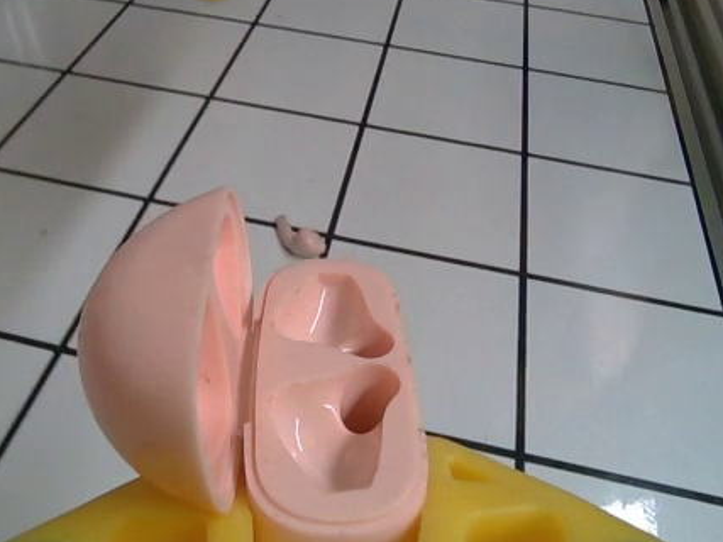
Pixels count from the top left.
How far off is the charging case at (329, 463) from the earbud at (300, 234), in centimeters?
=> 26.8 cm
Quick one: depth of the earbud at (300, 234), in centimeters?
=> 34.2 cm
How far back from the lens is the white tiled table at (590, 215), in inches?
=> 15.0 in
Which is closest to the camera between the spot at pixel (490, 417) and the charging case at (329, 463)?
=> The charging case at (329, 463)
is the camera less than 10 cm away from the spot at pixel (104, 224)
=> Nope
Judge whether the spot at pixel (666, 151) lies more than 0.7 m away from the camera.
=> Nope
